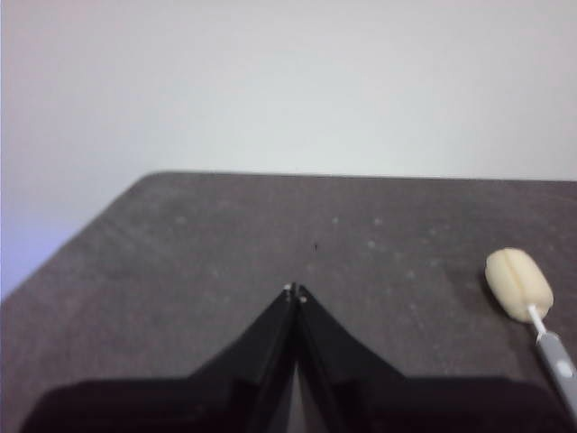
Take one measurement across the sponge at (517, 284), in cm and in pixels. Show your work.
Physical span ≈ 5.0 cm
Edges: (497, 297), (540, 271)
Span in pixels = √((540 - 497)² + (297 - 271)²) = 50 px
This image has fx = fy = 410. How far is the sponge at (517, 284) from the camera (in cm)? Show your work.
Depth = focal length · physical span / span in pixels = 410 · 5.0 / 50 = 41.0 cm
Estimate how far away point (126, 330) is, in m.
0.41
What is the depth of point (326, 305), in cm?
44.3
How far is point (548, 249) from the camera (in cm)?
56.0
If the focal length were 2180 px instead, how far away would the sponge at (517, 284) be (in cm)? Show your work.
Depth = focal length · physical span / span in pixels = 2180 · 5.0 / 50 = 218.0 cm
